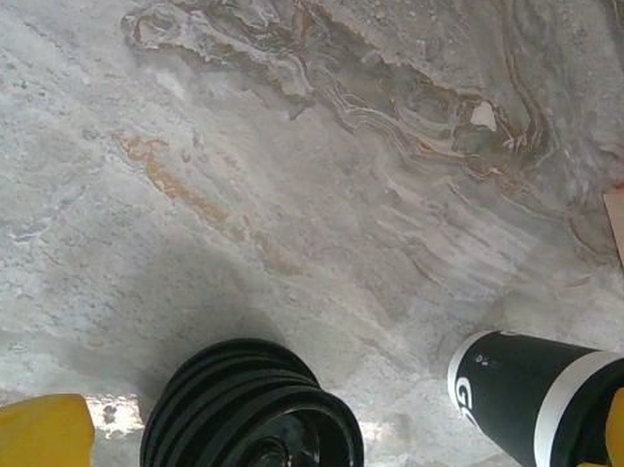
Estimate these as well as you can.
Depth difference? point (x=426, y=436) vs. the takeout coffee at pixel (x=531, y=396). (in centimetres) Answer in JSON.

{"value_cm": 7.9}

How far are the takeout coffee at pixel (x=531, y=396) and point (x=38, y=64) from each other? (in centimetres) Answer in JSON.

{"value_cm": 29.7}

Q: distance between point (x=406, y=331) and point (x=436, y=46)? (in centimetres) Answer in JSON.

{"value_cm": 18.4}

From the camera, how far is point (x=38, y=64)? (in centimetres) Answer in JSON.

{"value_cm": 25.3}

